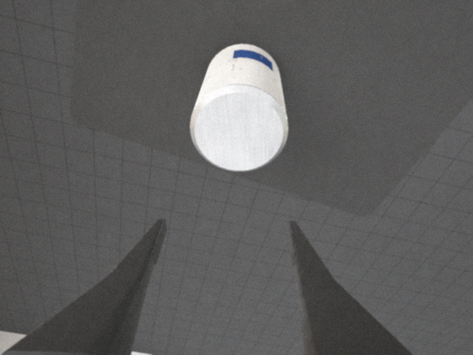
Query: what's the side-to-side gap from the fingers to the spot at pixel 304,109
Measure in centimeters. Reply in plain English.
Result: Compared with the fingertips, the spot at pixel 304,109 sits off to the side by 7cm to the right.
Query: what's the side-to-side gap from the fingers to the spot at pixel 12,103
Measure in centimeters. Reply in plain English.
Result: Compared with the fingertips, the spot at pixel 12,103 sits off to the side by 25cm to the left.
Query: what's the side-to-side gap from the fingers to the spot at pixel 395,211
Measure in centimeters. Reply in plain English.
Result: Compared with the fingertips, the spot at pixel 395,211 sits off to the side by 20cm to the right.
